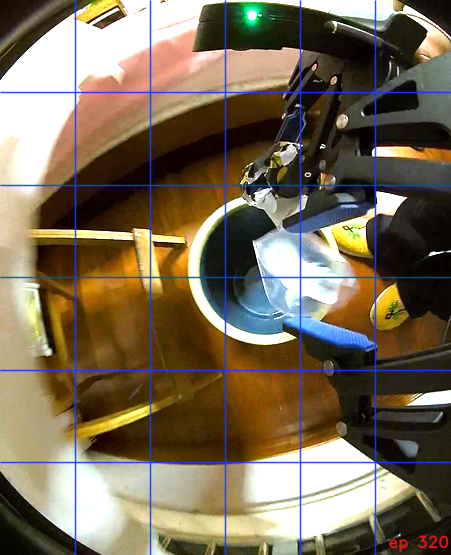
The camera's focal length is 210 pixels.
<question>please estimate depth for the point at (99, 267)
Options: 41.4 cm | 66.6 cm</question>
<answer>66.6 cm</answer>
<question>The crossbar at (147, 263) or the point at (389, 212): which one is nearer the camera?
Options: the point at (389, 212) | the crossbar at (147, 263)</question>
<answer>the crossbar at (147, 263)</answer>
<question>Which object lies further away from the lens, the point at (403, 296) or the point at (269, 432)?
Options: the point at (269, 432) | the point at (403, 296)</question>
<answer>the point at (269, 432)</answer>
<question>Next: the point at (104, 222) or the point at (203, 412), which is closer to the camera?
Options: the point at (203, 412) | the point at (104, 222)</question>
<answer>the point at (203, 412)</answer>
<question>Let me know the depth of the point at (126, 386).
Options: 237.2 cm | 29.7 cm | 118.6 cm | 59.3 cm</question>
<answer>59.3 cm</answer>
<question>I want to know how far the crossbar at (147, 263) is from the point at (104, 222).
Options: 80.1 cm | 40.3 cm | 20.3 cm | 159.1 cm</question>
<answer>40.3 cm</answer>
